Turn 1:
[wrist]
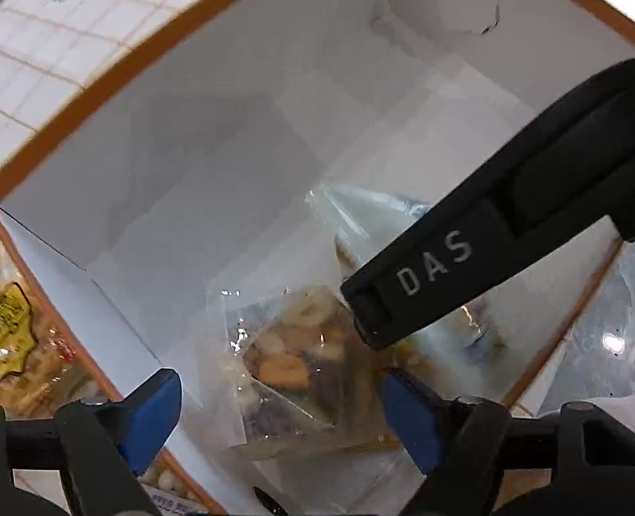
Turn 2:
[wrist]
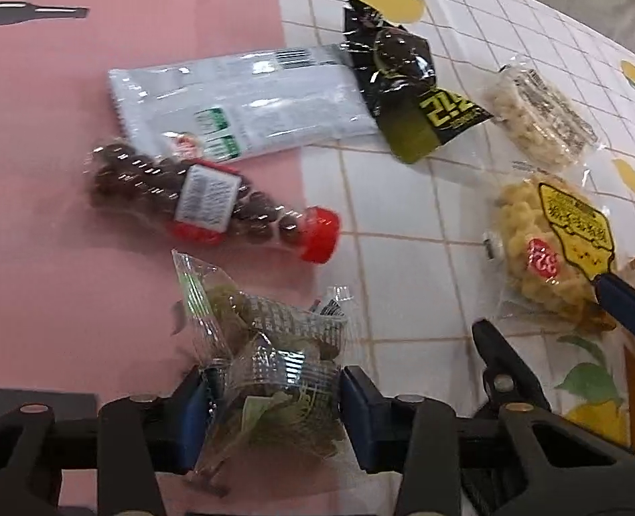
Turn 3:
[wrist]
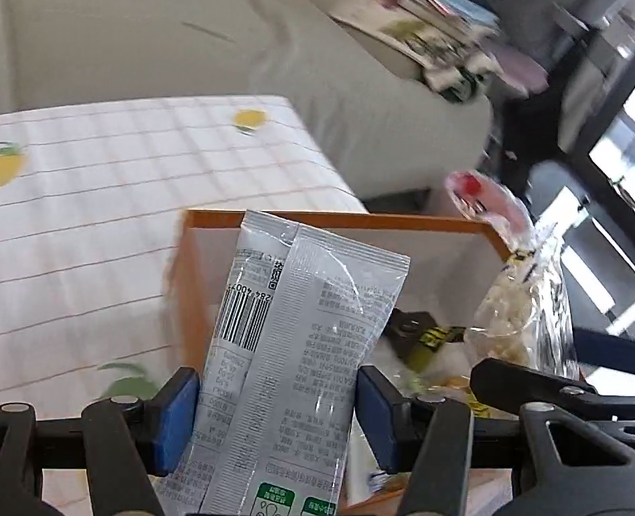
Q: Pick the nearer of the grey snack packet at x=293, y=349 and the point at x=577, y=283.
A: the grey snack packet at x=293, y=349
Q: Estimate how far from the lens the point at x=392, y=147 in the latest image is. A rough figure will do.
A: 0.99m
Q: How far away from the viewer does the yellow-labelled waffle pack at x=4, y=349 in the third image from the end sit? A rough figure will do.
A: 0.25m
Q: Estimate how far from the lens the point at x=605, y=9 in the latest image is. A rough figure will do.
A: 1.09m
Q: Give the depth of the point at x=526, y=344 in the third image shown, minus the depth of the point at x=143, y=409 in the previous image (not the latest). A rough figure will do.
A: 0.08m
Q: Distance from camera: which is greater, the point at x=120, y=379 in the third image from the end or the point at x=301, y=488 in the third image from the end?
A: the point at x=301, y=488 in the third image from the end
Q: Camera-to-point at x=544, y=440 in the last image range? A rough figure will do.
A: 0.08m
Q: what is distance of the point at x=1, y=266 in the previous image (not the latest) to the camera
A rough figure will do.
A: 0.16m
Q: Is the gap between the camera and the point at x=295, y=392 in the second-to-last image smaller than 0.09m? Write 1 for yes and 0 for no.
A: 0
